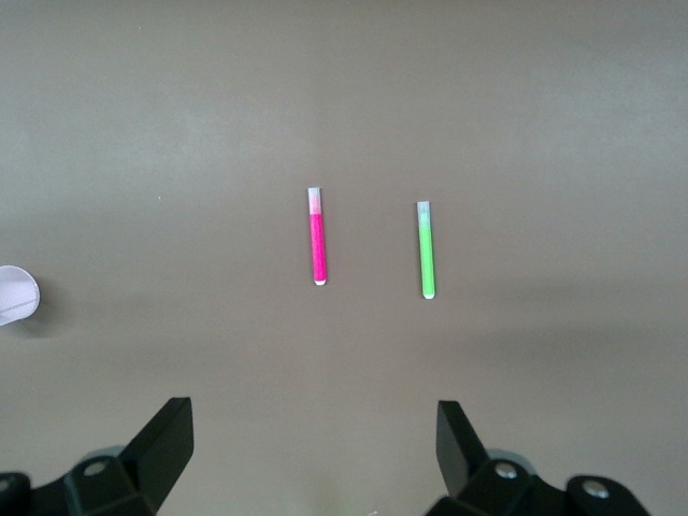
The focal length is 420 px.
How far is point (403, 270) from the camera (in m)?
0.576
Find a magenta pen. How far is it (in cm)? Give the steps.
Location: (316, 240)
Endpoints: (313, 188), (321, 285)
Size in the image = √((321 - 313)² + (285 - 188)²) = 97 px
Physical size ≈ 13.3 cm
Distance = focal length · physical size / size in the image = 420 · 13.3 / 97 = 57.6 cm
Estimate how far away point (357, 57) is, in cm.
53.7
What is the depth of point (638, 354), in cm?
57.5
